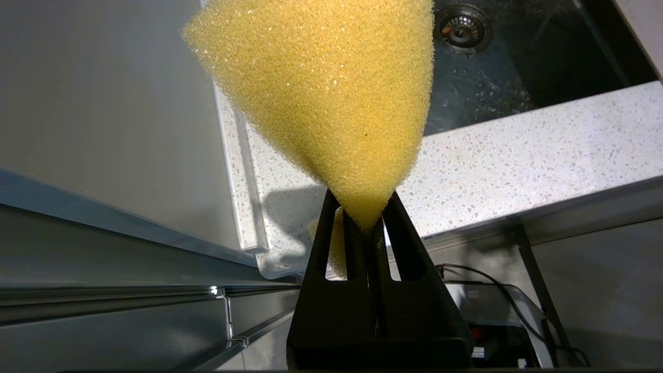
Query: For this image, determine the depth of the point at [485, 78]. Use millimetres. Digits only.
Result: 622
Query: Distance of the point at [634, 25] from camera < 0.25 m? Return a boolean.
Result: False
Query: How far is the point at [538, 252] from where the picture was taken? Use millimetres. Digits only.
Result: 978
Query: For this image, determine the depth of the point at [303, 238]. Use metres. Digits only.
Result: 0.31
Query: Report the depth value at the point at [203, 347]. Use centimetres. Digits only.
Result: 26
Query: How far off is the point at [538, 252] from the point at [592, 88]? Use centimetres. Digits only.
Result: 55
